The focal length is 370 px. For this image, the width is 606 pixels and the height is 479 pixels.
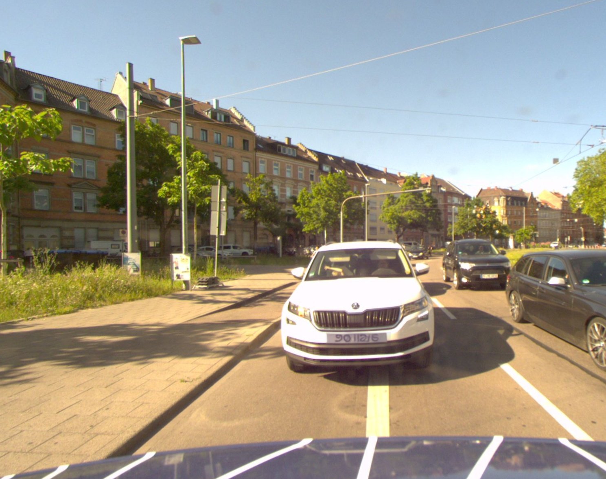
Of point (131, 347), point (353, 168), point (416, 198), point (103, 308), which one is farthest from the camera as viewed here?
point (353, 168)

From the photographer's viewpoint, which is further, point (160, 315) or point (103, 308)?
point (103, 308)

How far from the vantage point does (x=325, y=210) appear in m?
37.0

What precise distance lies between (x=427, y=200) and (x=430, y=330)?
57.7m

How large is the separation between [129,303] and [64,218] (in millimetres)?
38279

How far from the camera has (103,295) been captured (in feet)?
37.5

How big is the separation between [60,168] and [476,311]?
1209 cm

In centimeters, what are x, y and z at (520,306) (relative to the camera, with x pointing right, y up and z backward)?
(392, -119, -595)

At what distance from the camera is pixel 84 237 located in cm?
4510

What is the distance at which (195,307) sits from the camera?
1064 cm

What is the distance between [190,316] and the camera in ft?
31.1

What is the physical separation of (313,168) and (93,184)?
109ft

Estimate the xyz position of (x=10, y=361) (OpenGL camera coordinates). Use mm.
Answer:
(-3954, -1721, -6065)

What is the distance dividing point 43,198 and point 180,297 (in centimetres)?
3768

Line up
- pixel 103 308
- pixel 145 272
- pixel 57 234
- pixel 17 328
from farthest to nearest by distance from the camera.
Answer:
pixel 57 234
pixel 145 272
pixel 103 308
pixel 17 328

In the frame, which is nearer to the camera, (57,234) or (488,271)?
(488,271)

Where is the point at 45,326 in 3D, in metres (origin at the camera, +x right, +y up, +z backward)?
(-4.90, -1.74, -8.43)

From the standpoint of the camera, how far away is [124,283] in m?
11.8

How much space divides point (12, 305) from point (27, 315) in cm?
63

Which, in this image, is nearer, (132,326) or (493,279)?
(132,326)

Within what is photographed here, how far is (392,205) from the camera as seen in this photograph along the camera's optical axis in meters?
59.4

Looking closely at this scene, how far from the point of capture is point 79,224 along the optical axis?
4477 centimetres

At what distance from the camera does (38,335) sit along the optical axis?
761 centimetres
